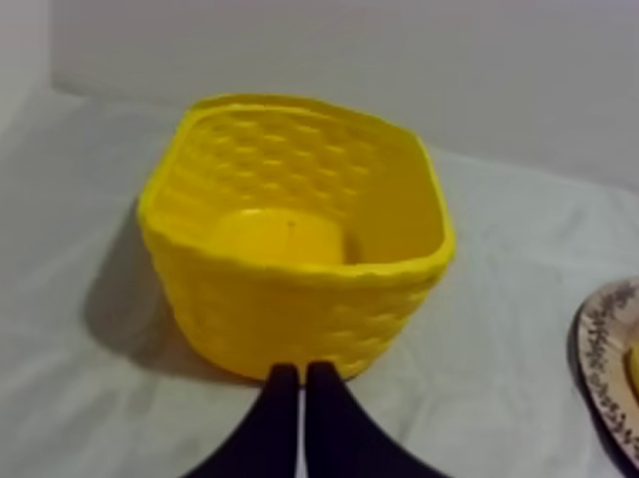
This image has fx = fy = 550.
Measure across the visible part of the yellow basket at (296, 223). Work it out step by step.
Actual size ≈ 18.2 cm
Opposite edges: (144, 236), (453, 236)
Size in pixels = 453 − 144 = 309 px
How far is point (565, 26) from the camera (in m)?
0.582
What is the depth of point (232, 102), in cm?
45.0
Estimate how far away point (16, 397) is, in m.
0.319
